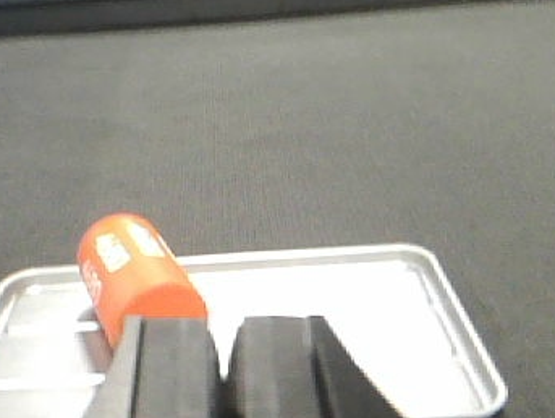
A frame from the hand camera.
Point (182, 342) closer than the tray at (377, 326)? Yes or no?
Yes
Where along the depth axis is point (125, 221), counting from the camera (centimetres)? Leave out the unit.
41.1
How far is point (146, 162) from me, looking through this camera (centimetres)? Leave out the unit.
59.3
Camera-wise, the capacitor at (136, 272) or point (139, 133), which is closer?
capacitor at (136, 272)
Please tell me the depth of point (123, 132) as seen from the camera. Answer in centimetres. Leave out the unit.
65.7
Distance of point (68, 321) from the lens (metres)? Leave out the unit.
0.386
